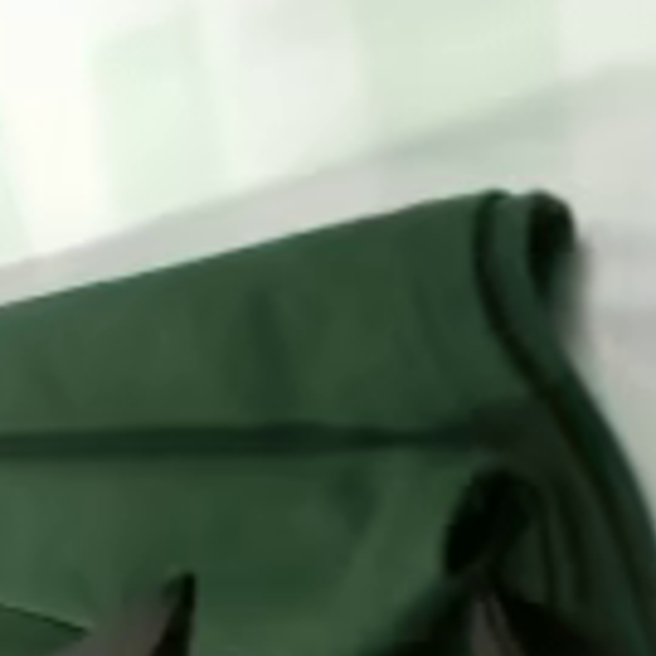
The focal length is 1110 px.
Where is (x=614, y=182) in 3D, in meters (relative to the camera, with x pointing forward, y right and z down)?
(0.165, 0.042, -0.021)

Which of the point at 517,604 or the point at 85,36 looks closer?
the point at 517,604

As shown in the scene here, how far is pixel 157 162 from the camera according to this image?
0.237 metres

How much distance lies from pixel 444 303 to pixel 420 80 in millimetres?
37

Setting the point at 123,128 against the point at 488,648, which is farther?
the point at 123,128

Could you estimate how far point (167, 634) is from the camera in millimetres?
166

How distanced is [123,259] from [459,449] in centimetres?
10.1

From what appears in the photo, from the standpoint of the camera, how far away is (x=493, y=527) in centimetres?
18.7

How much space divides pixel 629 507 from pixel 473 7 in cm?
8.2

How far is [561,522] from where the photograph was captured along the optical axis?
180 millimetres

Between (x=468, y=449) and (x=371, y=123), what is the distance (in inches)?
2.31

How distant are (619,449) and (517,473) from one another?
18 mm

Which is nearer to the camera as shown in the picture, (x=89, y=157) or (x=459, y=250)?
(x=459, y=250)

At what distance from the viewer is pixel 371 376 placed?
0.197 meters

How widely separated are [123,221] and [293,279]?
0.061 m

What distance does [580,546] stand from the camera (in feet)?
0.588

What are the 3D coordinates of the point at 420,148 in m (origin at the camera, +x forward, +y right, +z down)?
(0.188, 0.015, -0.030)

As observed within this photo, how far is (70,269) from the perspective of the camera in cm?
27.0

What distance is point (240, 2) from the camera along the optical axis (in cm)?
21.1

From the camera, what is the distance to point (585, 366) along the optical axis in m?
0.175

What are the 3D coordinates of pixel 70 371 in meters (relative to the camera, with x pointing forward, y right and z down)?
(0.247, -0.057, 0.010)
